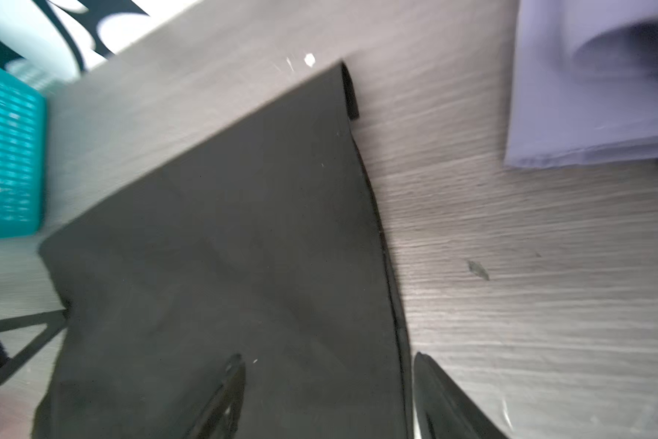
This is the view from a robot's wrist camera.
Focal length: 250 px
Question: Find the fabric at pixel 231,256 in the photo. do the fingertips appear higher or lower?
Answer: lower

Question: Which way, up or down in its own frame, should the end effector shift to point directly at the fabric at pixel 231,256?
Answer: down

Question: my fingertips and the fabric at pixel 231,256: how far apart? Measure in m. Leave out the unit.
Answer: 0.139

